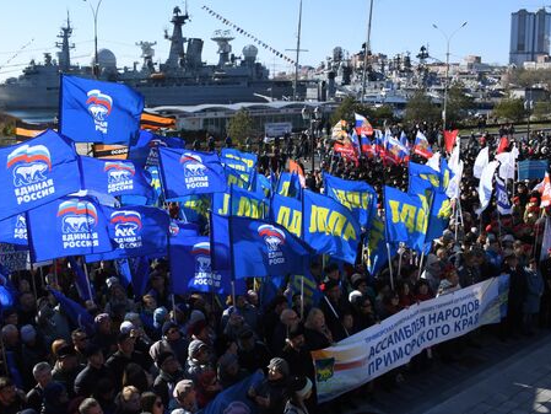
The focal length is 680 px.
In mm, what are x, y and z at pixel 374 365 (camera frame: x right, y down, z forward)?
(1236, 1971, 8559)

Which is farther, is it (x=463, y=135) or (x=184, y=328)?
(x=463, y=135)

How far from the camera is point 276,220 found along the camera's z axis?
10316 mm

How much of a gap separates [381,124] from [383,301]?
4431 cm

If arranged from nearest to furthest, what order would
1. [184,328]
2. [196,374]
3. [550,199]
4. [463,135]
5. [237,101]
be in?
[196,374] → [184,328] → [550,199] → [463,135] → [237,101]

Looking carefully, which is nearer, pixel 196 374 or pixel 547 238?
pixel 196 374

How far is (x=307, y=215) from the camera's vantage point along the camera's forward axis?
32.5 feet

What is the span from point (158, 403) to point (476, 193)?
14894 millimetres

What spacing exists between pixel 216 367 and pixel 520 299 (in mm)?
5955

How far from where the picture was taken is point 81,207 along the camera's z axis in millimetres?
9006

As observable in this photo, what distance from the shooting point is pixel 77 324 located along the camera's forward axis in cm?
828

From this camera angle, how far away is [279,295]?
28.9 feet

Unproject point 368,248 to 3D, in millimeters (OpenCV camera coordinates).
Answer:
(1466, 656, 10815)

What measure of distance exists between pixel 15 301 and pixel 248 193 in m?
4.22

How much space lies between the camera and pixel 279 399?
20.3ft

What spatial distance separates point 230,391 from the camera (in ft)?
20.5

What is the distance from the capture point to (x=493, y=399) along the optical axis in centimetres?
886

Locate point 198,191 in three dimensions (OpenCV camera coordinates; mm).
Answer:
(-1292, -267, 11408)

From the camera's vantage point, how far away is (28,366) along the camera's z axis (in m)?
7.26

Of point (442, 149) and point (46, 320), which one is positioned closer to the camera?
point (46, 320)

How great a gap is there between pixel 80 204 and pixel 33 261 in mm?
1000

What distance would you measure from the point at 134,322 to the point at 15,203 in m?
1.86

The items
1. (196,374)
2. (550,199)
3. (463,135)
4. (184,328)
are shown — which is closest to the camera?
(196,374)
